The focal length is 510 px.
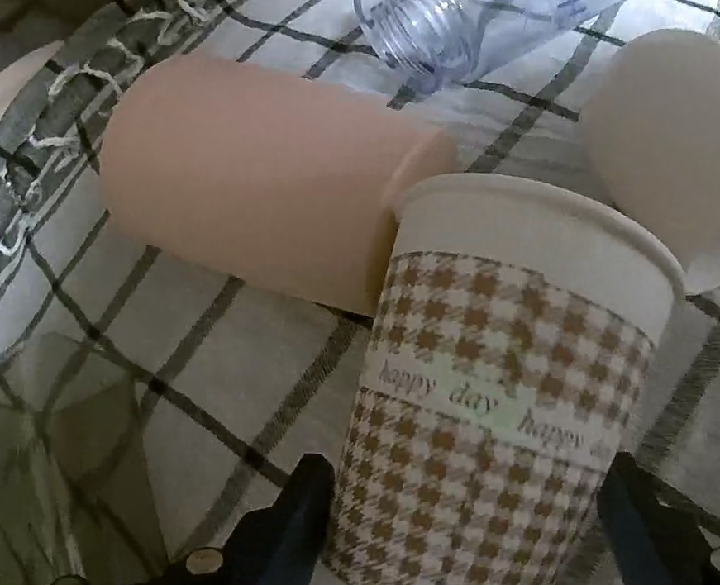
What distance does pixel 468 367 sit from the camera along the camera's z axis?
8.5cm

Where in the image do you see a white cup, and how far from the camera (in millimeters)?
(703, 168), 98 millimeters

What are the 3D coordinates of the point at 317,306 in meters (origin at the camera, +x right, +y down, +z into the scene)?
(-0.015, 0.005, 0.176)

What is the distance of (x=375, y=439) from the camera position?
9.3 centimetres

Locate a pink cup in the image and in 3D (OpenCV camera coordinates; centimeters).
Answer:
[256,202], at (-2.8, -2.4, 13.2)

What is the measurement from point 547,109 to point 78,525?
253mm

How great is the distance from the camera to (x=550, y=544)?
8.3 centimetres

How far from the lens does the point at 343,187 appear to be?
125mm

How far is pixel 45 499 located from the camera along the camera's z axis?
0.179 metres

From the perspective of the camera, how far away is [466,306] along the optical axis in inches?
3.46

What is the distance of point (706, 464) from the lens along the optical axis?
0.378 ft

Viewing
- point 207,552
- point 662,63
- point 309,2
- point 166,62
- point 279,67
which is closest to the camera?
point 207,552

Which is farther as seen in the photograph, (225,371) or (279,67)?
(279,67)

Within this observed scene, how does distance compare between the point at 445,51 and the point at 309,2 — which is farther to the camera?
the point at 309,2

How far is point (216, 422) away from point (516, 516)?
0.119m

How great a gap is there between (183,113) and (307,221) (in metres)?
0.058

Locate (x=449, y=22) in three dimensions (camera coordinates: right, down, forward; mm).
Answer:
(27, -96, 160)

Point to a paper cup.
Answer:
(504, 416)

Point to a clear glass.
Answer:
(50, 416)

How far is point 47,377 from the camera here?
206 millimetres

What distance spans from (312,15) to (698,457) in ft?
0.927
